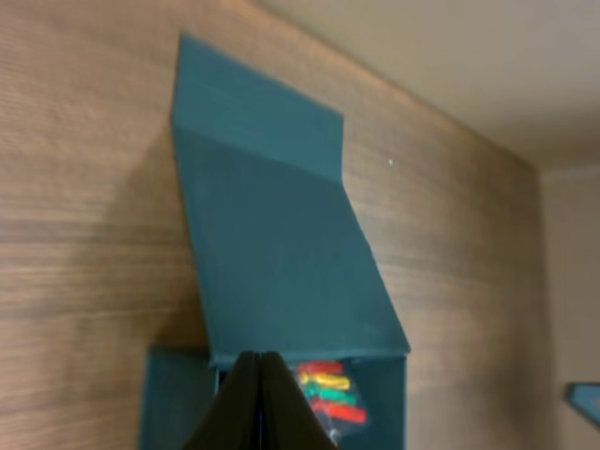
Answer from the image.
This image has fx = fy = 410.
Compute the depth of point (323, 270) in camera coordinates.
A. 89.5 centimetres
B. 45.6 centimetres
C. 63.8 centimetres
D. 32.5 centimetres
D
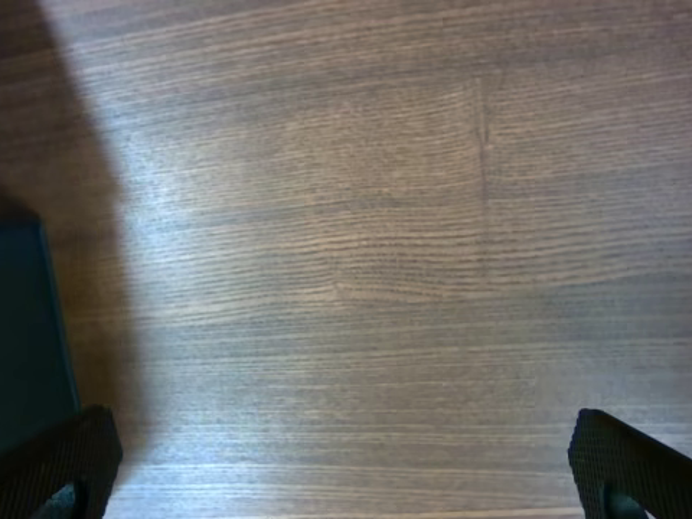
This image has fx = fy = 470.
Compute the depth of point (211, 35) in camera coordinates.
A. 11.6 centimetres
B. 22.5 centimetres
B
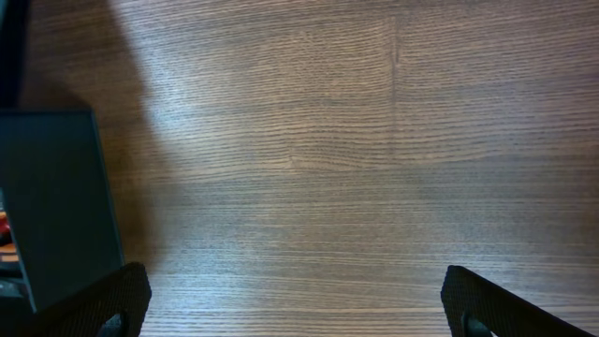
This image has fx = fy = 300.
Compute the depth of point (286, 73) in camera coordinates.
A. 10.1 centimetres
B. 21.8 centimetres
B
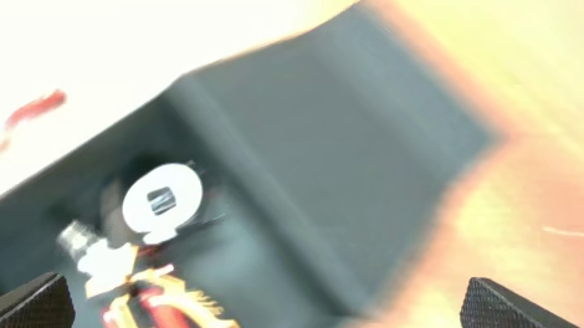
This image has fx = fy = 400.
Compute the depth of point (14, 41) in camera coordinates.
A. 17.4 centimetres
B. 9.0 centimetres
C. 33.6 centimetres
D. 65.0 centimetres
C
